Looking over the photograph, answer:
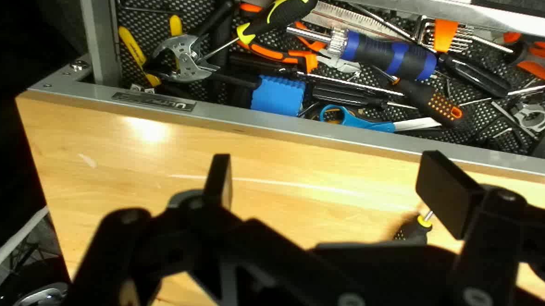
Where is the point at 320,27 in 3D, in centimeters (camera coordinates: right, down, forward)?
(6.7, -17.5, 47.3)

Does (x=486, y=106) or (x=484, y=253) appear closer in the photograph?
(x=484, y=253)

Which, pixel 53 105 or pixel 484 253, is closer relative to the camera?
pixel 484 253

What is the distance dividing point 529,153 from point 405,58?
298mm

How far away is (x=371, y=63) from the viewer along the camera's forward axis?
476 mm

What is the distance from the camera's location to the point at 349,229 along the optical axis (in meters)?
0.52

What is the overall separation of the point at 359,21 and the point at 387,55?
60 millimetres

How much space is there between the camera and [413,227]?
0.49 m

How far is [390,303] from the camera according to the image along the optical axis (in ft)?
0.25

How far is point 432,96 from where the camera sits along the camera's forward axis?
0.51m

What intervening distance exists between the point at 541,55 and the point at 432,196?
1.491 ft

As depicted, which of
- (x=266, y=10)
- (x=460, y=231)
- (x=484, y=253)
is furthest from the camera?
(x=266, y=10)

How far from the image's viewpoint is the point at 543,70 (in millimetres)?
475

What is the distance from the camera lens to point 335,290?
2.76 inches

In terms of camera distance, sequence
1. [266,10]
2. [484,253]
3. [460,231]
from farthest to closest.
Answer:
[266,10]
[460,231]
[484,253]

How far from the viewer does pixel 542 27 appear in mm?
417

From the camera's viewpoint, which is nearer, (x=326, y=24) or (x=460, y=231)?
(x=460, y=231)

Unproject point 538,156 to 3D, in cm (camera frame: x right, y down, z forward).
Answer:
(43.7, 0.5, 55.1)

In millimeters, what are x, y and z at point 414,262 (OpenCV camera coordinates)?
(37, 29, 88)

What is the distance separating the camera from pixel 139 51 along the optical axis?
0.52 m

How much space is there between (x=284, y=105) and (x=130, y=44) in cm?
25.1

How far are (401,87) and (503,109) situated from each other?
0.558 feet

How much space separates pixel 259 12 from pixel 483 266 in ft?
1.44
